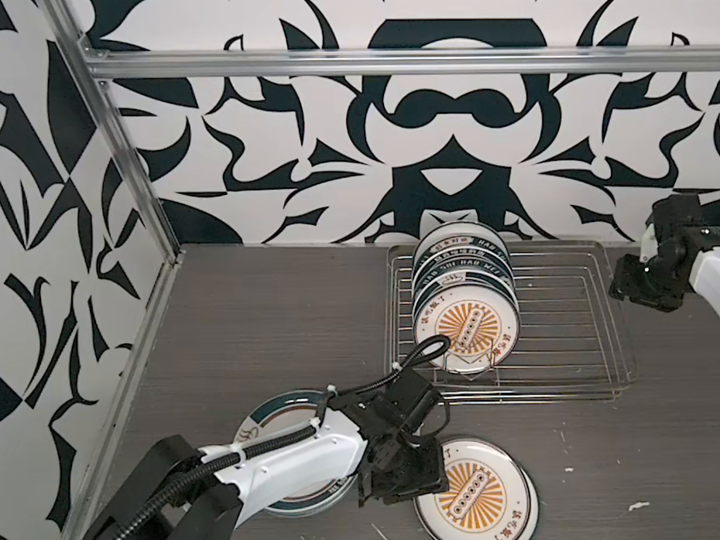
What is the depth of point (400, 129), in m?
1.062
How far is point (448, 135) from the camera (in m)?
1.070
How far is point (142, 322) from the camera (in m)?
1.178
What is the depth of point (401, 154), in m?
1.104
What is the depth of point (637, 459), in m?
0.939
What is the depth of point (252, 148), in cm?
109.0
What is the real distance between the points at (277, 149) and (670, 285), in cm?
72.8
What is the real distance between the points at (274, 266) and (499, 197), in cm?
49.4
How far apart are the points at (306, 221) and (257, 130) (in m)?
0.223
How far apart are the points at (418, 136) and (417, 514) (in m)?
0.654
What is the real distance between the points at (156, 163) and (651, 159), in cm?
94.3
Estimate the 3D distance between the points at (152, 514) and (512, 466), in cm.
60.1
